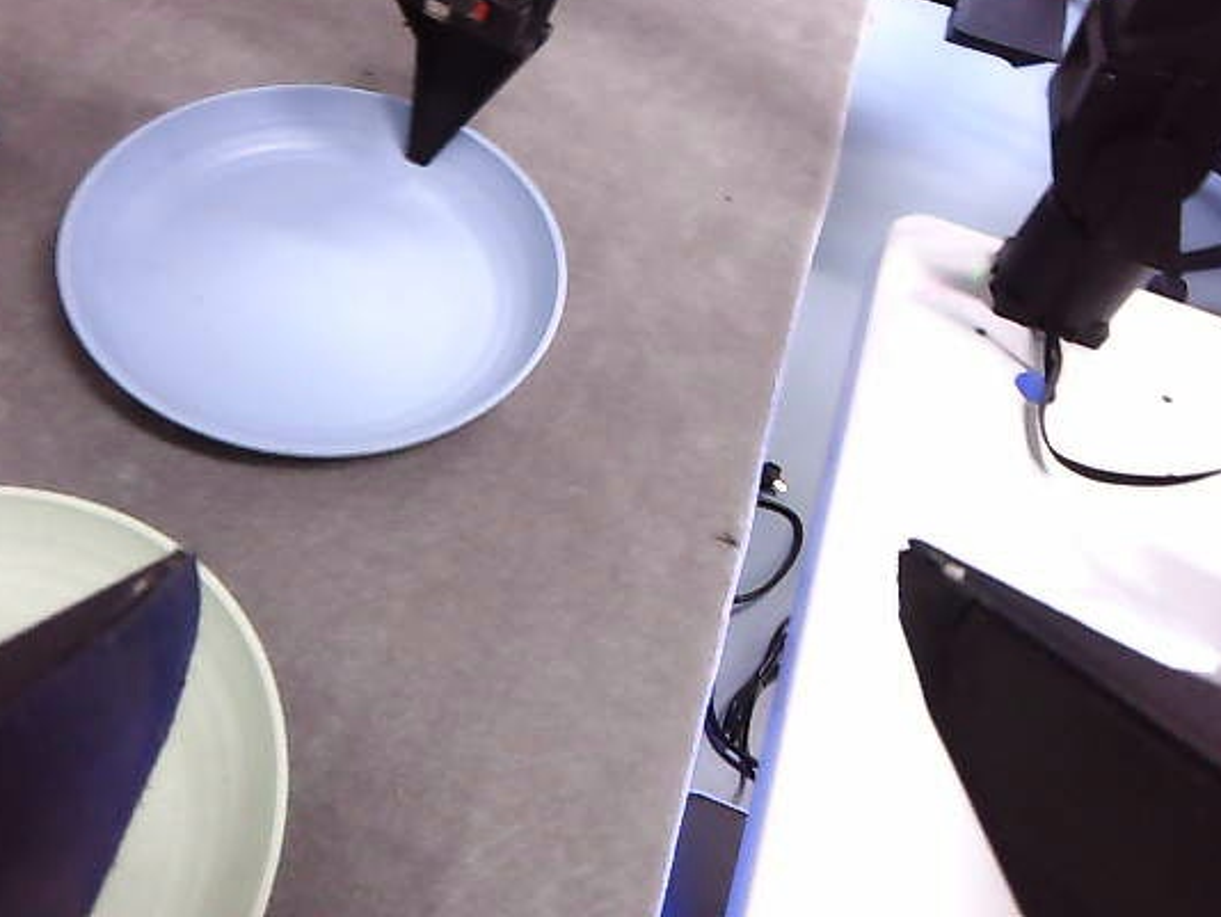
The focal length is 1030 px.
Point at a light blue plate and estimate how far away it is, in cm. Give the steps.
Location: (300, 293)
Edge pixels: (58, 270), (565, 270)
Size in the image = 565 - 58 = 507 px
Real size ≈ 20.3 cm
Distance from the camera = focal length × real size / size in the image = 1030 × 20.3 / 507 = 41.2 cm
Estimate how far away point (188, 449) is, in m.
0.383
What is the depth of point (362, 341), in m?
0.428
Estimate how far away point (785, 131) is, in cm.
58.1
